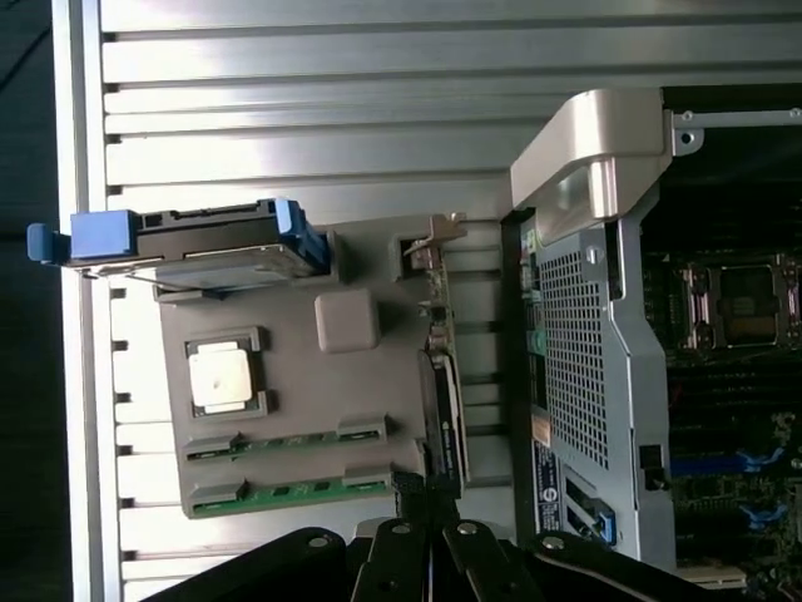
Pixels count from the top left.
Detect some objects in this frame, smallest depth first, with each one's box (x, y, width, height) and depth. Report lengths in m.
- green RAM stick: [193, 478, 197, 40]; 0.350 m
- CPU processor: [185, 327, 89, 92]; 0.353 m
- green RAM stick: [187, 431, 194, 29]; 0.356 m

